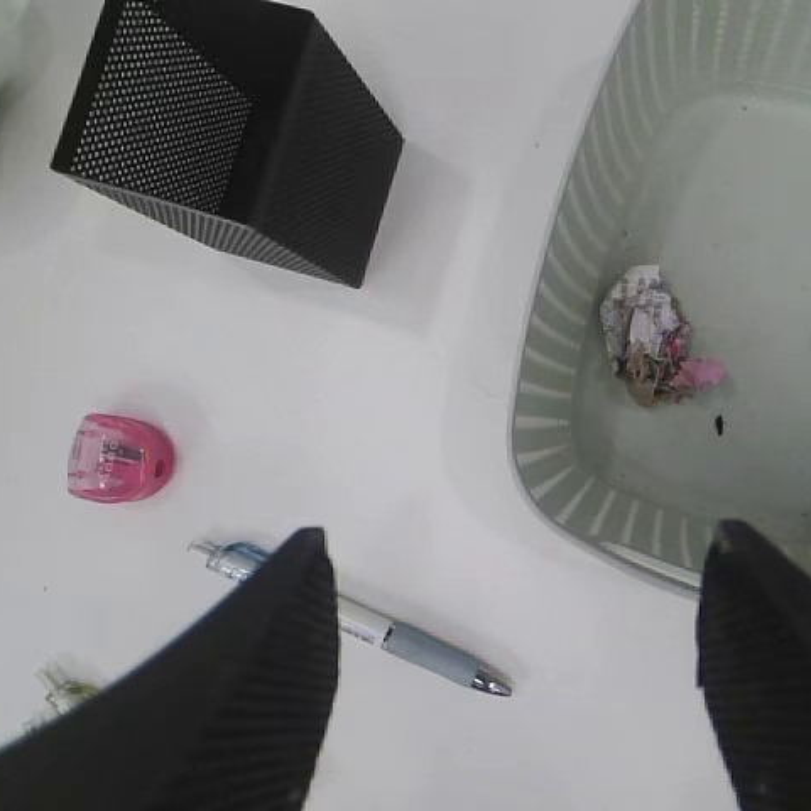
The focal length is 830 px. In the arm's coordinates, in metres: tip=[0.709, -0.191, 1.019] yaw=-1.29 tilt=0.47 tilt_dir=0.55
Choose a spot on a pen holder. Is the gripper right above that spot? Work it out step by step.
Pen holder: pixel (222, 119)
Where the gripper would land: (575, 447)
Gap right in the picture ≈ -0.146 m
Gap up in the picture ≈ 0.139 m
Picture right, in the arm's axes = (cos(yaw), sin(yaw)) = (cos(-1.29), sin(-1.29)) = (0.277, -0.961)
Picture up, in the arm's axes = (-sin(yaw), cos(yaw)) = (0.961, 0.277)
Move = gap right × picture right + gap up × picture up = -0.146 × (0.277, -0.961) + 0.139 × (0.961, 0.277) = (0.093, 0.179) m
Goal = tip + move = (0.709, -0.191) + (0.093, 0.179) = (0.802, -0.012) m
Distance to move = √(0.093² + 0.179²) = 0.202 m
Lined up (within 0.02 m)? 0.202 ≥ 0.02, so no
